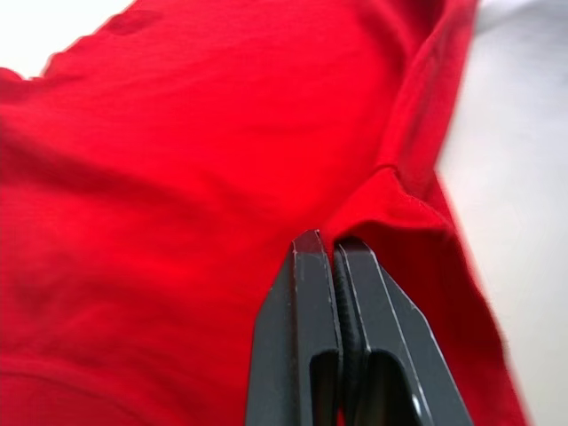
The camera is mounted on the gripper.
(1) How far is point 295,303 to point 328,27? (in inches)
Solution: Around 8.7 inches
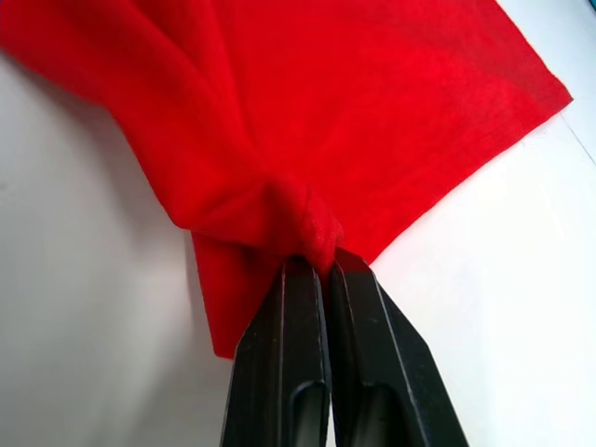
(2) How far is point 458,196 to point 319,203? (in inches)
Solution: Around 3.7 inches
